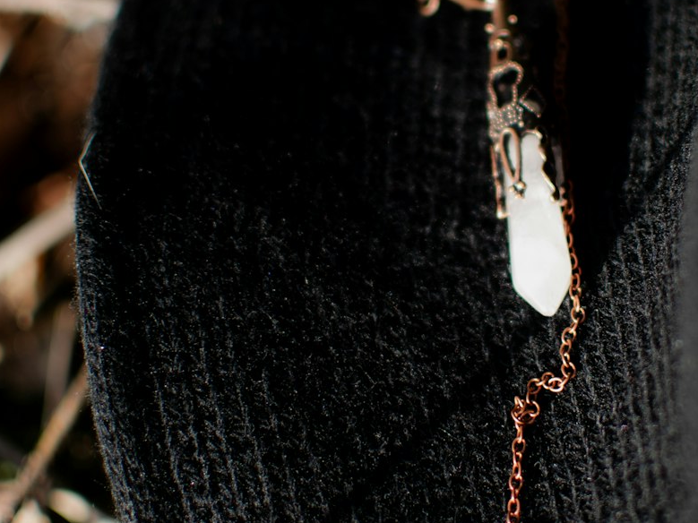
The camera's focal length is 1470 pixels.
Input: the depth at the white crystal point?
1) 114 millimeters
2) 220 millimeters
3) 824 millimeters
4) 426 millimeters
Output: 2) 220 millimeters
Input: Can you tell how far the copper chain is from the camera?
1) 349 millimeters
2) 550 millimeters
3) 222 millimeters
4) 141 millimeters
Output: 3) 222 millimeters
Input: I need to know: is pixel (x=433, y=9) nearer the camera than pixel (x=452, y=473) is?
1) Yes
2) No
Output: 2) No
